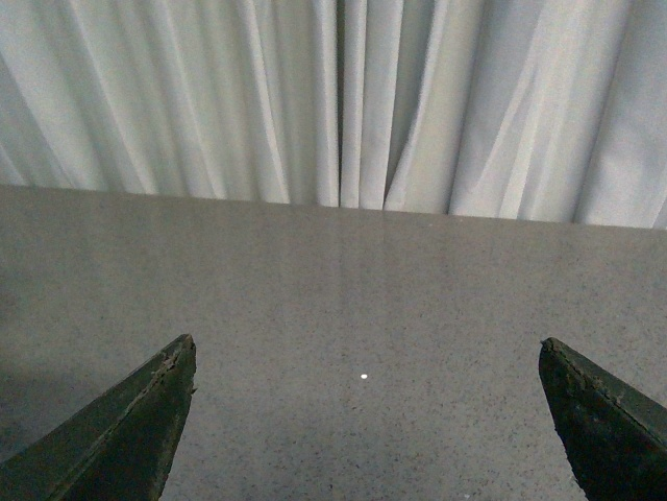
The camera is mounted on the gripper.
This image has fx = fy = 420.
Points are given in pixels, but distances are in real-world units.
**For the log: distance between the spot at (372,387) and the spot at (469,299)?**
~17.3 cm

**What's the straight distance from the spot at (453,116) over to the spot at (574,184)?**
~21.0 cm

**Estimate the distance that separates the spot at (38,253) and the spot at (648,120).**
~84.0 cm

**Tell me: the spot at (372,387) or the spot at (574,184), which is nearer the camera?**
The spot at (372,387)

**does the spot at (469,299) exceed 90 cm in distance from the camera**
No

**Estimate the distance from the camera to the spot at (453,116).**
~58.5 cm

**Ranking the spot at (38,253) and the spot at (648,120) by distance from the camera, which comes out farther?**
The spot at (38,253)

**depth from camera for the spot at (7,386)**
~39.5 cm

